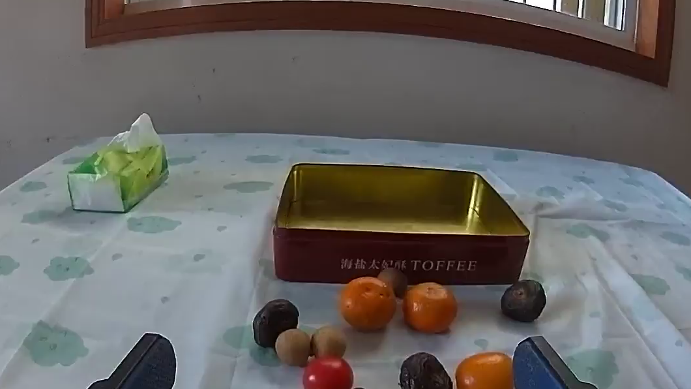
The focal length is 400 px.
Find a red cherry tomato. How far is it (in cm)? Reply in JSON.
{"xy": [328, 377], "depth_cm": 22.4}
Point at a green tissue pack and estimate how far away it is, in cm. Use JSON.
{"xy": [125, 171], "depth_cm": 45.3}
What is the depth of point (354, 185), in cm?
50.1
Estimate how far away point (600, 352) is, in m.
0.265
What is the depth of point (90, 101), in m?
0.880
